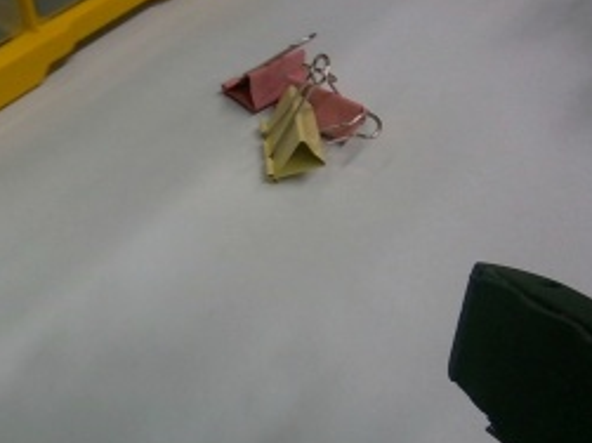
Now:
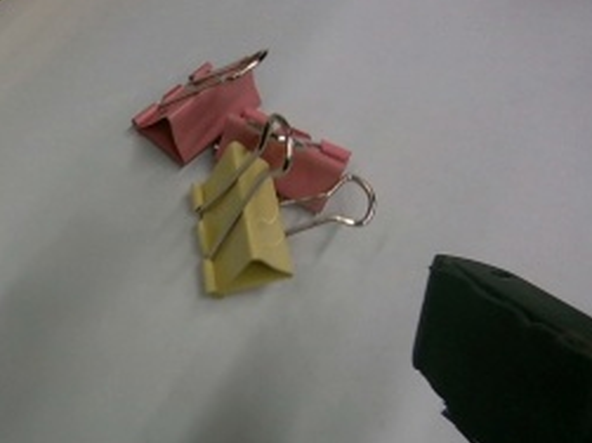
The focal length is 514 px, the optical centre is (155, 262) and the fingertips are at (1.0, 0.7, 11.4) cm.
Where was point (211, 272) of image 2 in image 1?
[270, 164]
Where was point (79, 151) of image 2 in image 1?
[183, 103]
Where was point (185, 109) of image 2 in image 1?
[260, 73]
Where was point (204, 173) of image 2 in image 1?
[269, 116]
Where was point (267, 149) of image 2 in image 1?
[312, 95]
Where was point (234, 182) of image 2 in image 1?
[289, 106]
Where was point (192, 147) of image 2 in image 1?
[262, 99]
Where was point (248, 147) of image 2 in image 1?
[300, 87]
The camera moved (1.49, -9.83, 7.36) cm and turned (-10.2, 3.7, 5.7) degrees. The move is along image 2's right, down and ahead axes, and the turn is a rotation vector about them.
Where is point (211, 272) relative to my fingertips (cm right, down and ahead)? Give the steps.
Match in image 1: (270, 164)
Lens distortion: small
With the camera's turn undone = (270, 164) rotated by (10.2, -3.7, -5.7) degrees = (225, 57)
Parallax in y = 57 − 272 = -215 px
Pixels from centre = 57 − 262 = -205 px
Depth = (focal length × move down − pixels from centre × move ahead) / parallax = (514 × (-9.83) − (-205) × 7.36) / (-215) = (-5052.62 − (-1508.8)) / (-215) = -3543.82 / (-215) = 16.5 cm
Right of the camera = (x − centre x) × depth / focal length = (211 − 155) × 16.5 / 514 = 1.8 cm
Down from the camera = (y − centre y) × depth / focal length = (272 − 262) × 16.5 / 514 = 0.3 cm
Offset = (right, down, depth) − fingertips = (1.8, 0.3, 16.5) − (1.0, 0.7, 11.4) = (0.8, -0.4, 5.1) cm
Would closing now pinch that exact spot? no
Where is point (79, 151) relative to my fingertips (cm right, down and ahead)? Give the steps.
Match in image 1: (183, 103)
Lens distortion: small
With the camera's turn undone = (183, 103) rotated by (10.2, -3.7, -5.7) degrees = (129, -5)
Parallax in y = -5 − 151 = -156 px
Pixels from centre = -5 − 262 = -267 px
Depth = (focal length × move down − pixels from centre × move ahead) / parallax = (514 × (-9.83) − (-267) × 7.36) / (-156) = (-5052.62 − (-1965.12)) / (-156) = -3087.5 / (-156) = 19.8 cm
Right of the camera = (x − centre x) × depth / focal length = (79 − 155) × 19.8 / 514 = -2.9 cm
Down from the camera = (y − centre y) × depth / focal length = (151 − 262) × 19.8 / 514 = -4.3 cm
Offset = (right, down, depth) − fingertips = (-2.9, -4.3, 19.8) − (1.0, 0.7, 11.4) = (-3.9, -5.0, 8.4) cm
Would closing now pinch that exact spot? no
